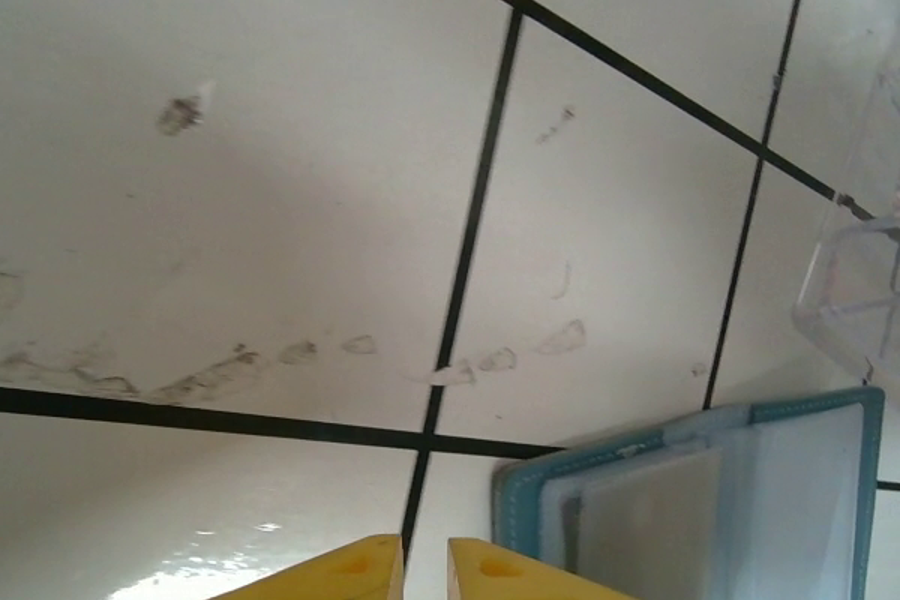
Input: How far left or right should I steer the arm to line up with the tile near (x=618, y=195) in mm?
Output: 50 mm right.
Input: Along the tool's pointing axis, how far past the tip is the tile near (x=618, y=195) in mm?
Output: 87 mm.
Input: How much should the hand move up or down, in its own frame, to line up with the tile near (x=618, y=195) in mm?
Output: 40 mm up.
